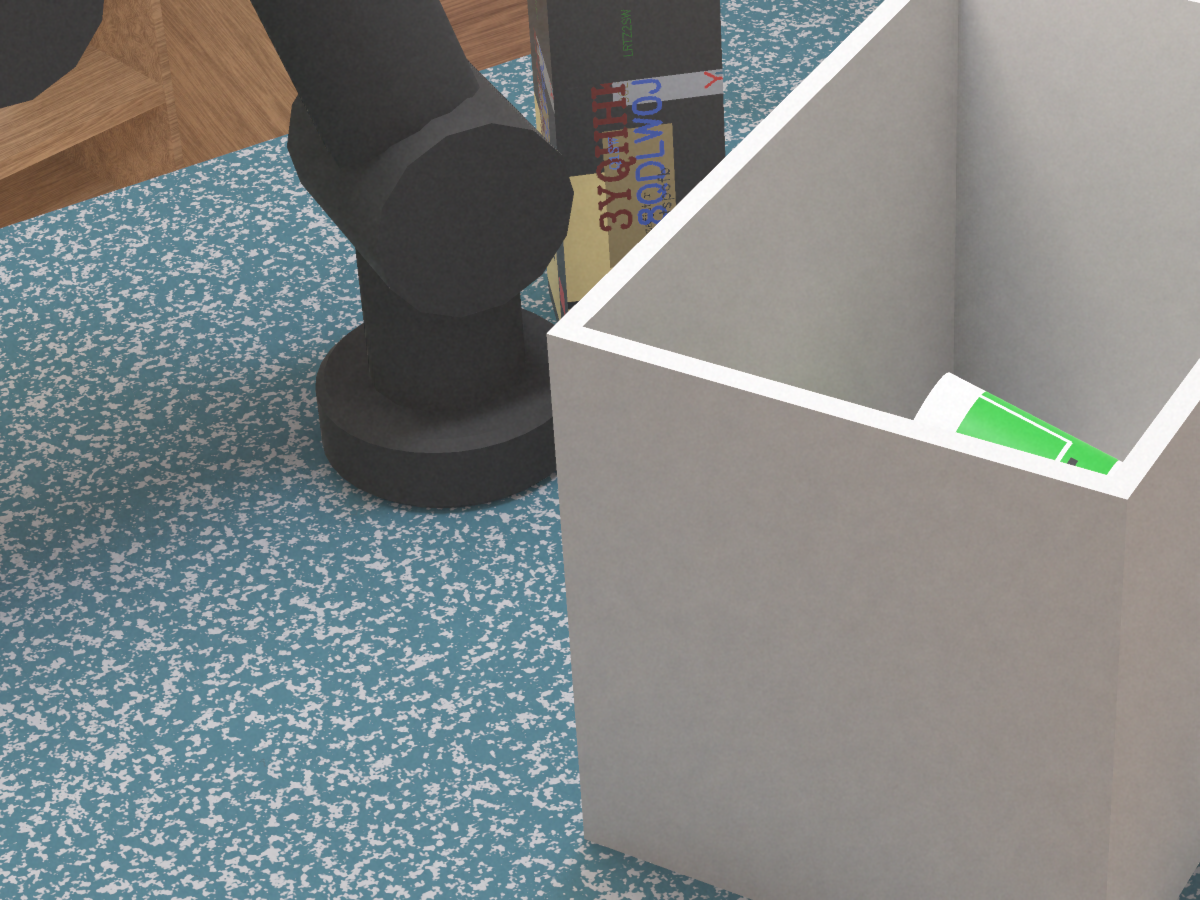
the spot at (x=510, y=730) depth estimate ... 1.233 meters
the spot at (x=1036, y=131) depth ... 1.276 meters
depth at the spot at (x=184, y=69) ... 2.640 meters
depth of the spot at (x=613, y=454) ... 1.068 meters
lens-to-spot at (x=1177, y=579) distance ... 1.037 meters
